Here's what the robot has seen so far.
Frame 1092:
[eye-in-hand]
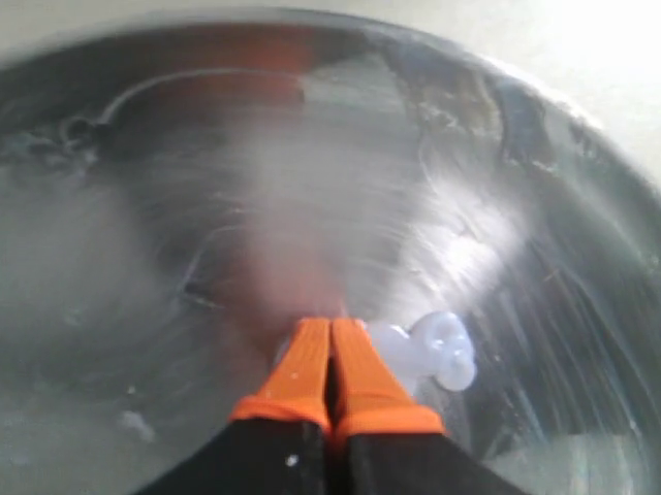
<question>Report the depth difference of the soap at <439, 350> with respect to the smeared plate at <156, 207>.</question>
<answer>approx. 0.8 inches</answer>
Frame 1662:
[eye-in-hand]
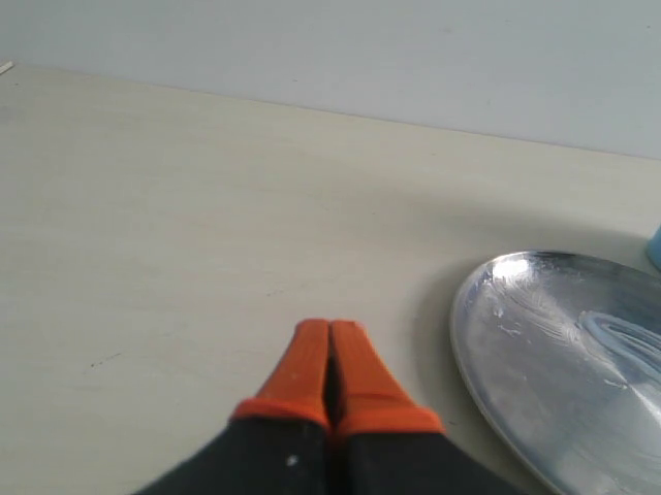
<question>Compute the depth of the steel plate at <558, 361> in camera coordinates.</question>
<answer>approx. 14.1 inches</answer>
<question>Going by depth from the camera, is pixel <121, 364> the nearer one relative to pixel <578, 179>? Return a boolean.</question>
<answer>true</answer>
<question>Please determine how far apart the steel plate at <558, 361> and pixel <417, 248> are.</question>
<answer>approx. 5.6 inches</answer>
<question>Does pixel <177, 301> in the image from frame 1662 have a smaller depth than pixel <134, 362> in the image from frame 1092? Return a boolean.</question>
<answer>false</answer>
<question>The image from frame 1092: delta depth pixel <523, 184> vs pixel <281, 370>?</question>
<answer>approx. 1.5 inches</answer>
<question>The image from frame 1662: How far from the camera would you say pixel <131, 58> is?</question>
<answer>approx. 24.6 inches</answer>
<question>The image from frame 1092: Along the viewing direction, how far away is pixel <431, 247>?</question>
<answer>approx. 4.9 inches</answer>
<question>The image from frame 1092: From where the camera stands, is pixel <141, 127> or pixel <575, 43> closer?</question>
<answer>pixel <141, 127></answer>
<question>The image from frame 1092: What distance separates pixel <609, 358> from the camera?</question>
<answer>approx. 5.6 inches</answer>
